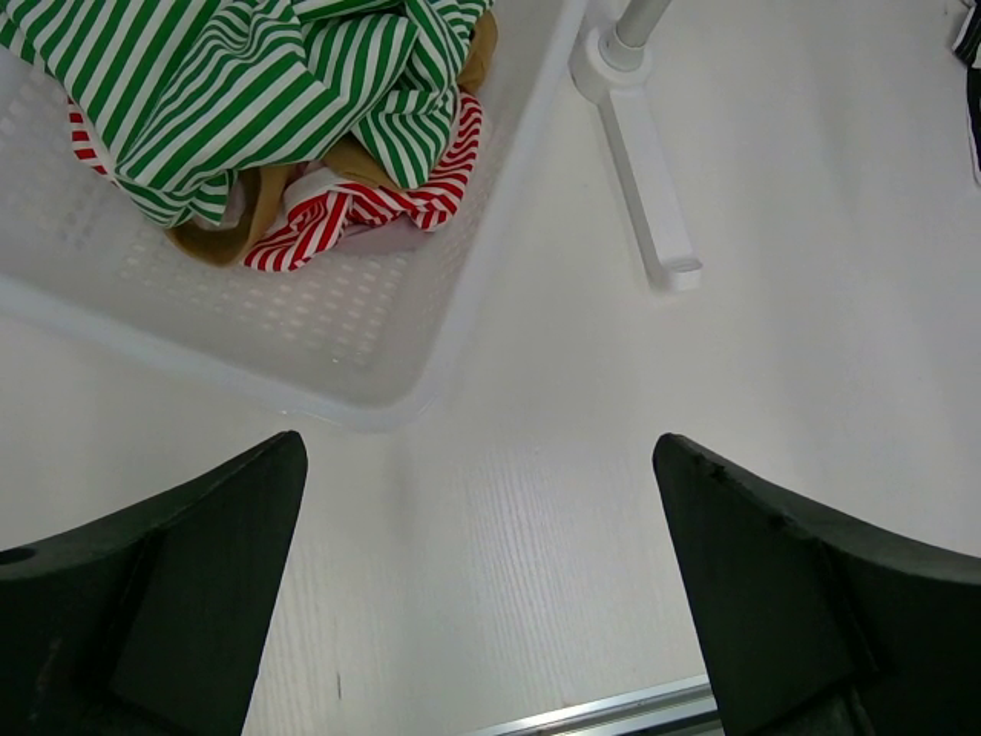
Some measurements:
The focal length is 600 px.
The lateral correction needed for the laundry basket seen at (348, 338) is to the left.
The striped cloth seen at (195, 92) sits 20.2 centimeters from the gripper's fingertips.
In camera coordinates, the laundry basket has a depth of 39.3 centimeters.
